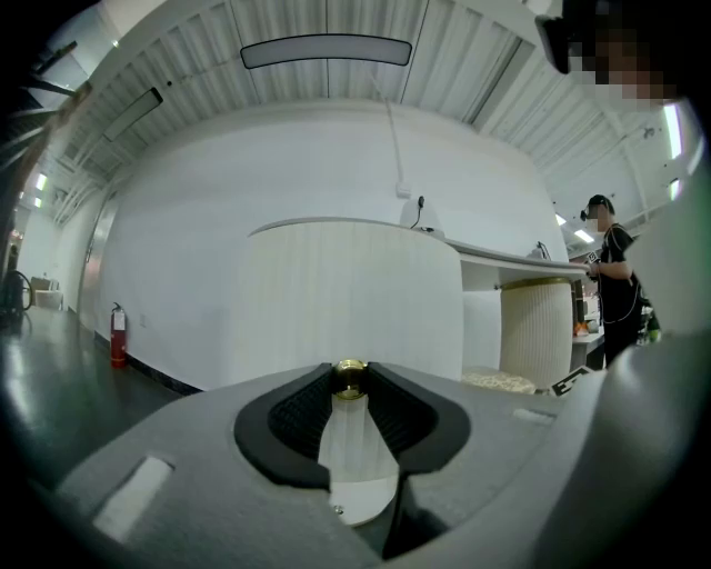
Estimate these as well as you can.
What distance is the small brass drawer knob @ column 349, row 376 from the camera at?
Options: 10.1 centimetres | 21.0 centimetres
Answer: 10.1 centimetres
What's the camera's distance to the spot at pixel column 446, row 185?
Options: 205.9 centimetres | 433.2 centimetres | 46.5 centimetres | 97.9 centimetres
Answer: 97.9 centimetres
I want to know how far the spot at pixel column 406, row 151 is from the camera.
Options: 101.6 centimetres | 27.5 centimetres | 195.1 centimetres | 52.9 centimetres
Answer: 101.6 centimetres
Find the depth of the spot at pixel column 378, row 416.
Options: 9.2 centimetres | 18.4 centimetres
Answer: 9.2 centimetres
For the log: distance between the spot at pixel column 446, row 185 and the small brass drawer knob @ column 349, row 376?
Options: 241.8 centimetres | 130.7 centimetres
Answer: 130.7 centimetres
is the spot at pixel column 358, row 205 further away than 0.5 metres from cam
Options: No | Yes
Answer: Yes
